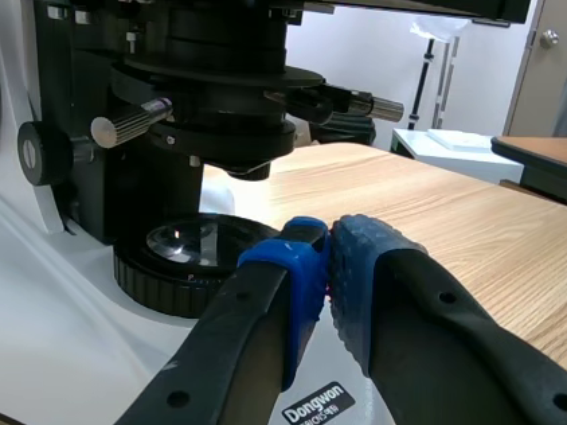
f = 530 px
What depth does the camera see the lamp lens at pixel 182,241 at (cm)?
Roughly 18.6 cm from the viewpoint.
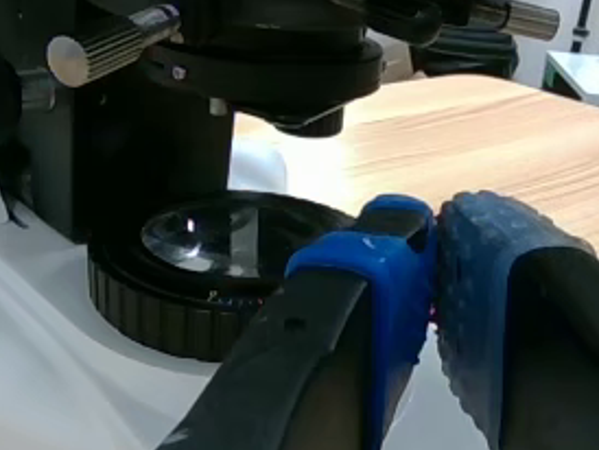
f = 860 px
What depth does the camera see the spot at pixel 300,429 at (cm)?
Roughly 8.1 cm from the viewpoint.
